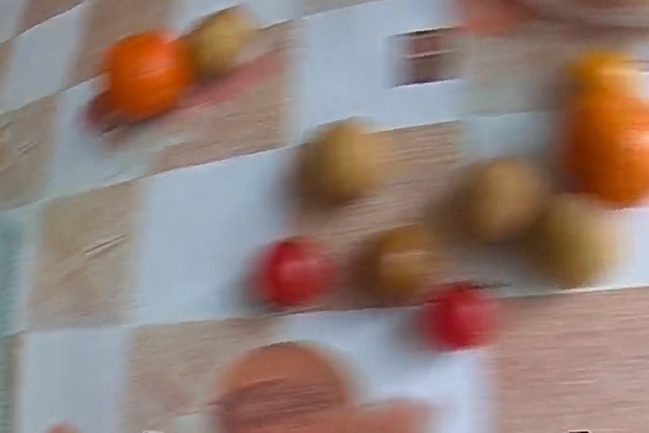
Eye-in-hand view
The real width of the red cherry tomato at pixel (460,312) is roughly 0.021 metres.
Of the two, the orange fruit at pixel (146,66) and the red cherry tomato at pixel (460,312), the one nearest the camera is the red cherry tomato.
